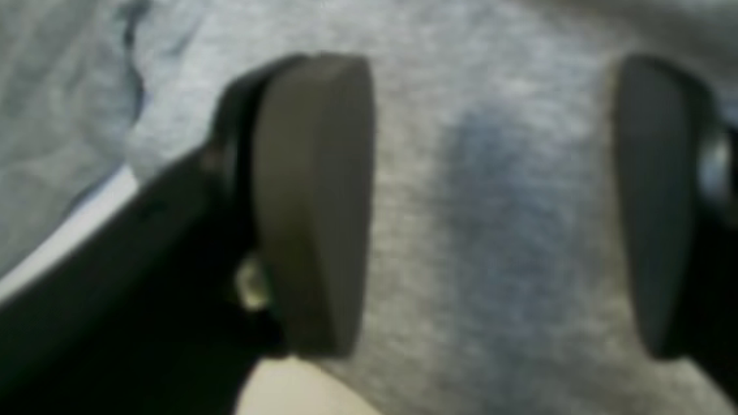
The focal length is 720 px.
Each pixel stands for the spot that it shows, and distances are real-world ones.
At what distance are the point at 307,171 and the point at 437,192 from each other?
5.6cm

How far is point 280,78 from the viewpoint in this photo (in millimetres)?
94

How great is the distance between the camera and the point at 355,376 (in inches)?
7.20

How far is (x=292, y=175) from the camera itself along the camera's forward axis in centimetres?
8.7

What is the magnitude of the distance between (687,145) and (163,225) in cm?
6.0

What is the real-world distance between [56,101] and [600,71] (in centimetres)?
22.0

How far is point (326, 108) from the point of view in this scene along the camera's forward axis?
91 millimetres

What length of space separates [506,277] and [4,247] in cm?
26.5

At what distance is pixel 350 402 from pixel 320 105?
11.8 centimetres

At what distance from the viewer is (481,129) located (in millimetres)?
131

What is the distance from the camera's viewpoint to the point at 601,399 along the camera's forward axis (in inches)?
4.74

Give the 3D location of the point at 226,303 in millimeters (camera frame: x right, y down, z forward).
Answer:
(-16, 11, 91)

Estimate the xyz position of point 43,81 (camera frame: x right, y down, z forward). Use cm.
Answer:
(-11.6, -4.7, 28.0)

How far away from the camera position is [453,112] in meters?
0.134

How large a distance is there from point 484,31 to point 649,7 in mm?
33

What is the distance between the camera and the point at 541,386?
12.7 cm

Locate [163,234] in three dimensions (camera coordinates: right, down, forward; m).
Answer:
(-0.022, 0.003, 0.083)

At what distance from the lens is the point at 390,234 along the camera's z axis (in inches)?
5.83
